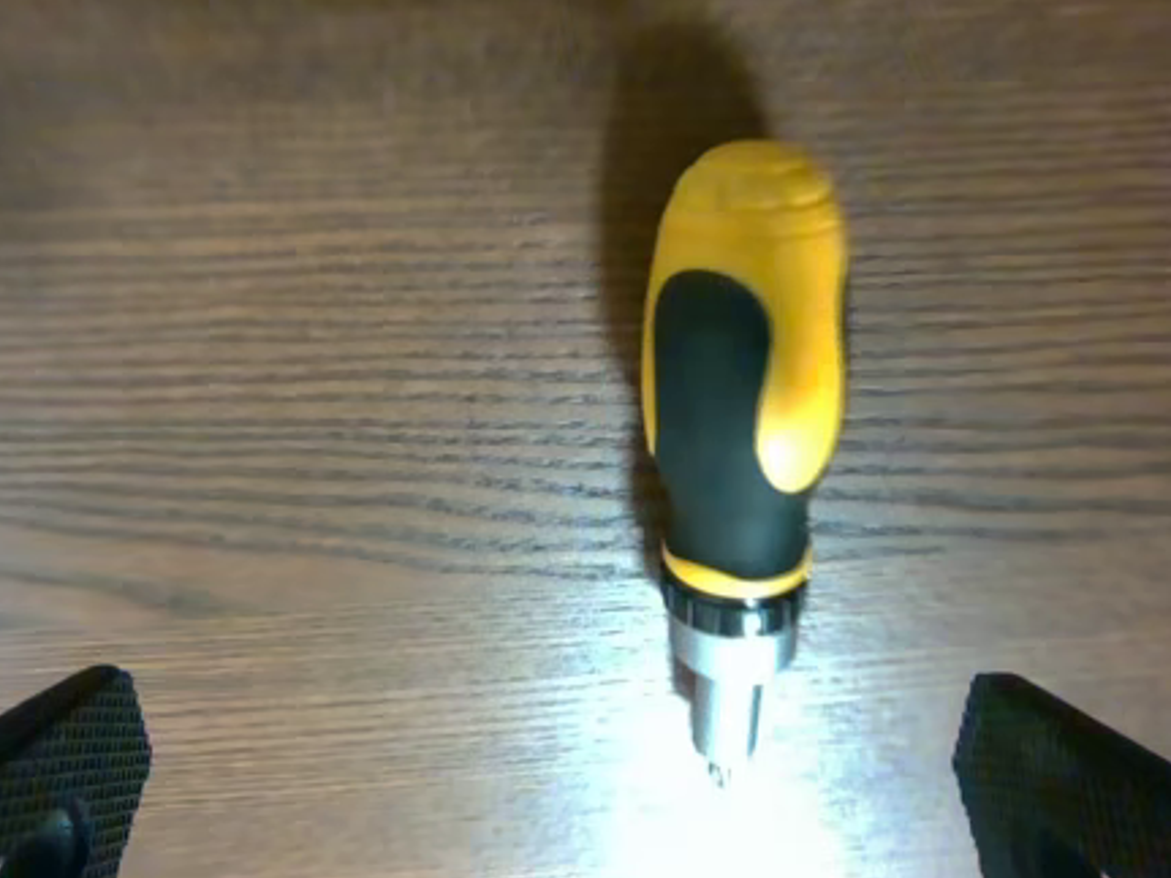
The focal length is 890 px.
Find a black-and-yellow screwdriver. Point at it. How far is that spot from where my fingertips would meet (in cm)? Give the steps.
Where the fingertips would meet: at (546, 718), depth: about 9.5 cm
Black-and-yellow screwdriver: at (748, 286), depth: about 11.6 cm
Forward = object depth - fingertip depth = 11.6 - 9.5 = 2.1 cm
Right of the fingertips: about 2.7 cm
Down from the fingertips: about -4.9 cm
Distance = sqrt(forward^2 + right^2 + down^2) = sqrt(2.1^2 + 2.7^2 + (-4.9)^2) = 6.0 cm
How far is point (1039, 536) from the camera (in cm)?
16.8
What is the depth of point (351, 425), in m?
0.15
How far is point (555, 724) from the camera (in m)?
0.17
